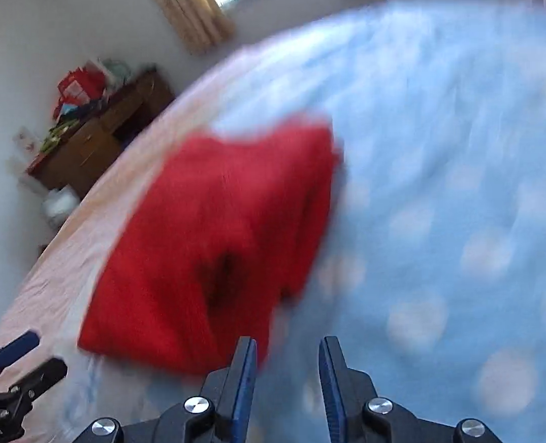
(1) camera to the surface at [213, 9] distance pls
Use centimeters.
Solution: 176.7 cm
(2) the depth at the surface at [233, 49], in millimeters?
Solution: 2019 mm
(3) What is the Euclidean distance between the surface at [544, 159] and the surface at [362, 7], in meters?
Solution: 1.978 m
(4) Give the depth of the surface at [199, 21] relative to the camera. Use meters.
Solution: 1.810 m
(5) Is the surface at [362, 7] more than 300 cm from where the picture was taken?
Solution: no
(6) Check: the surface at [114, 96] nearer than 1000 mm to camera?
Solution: no
